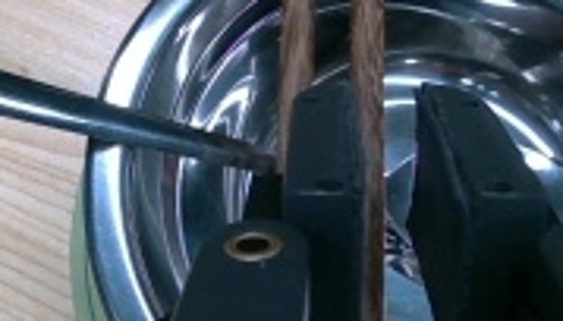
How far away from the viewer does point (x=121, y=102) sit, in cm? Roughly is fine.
Roughly 13 centimeters
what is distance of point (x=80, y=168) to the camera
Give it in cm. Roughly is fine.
Roughly 19 centimeters
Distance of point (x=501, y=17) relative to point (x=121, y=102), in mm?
Roughly 93 millimeters
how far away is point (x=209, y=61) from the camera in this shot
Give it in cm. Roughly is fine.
Roughly 15 centimeters
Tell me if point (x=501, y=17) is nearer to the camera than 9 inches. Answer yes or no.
Yes
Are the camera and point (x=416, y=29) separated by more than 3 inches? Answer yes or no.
Yes
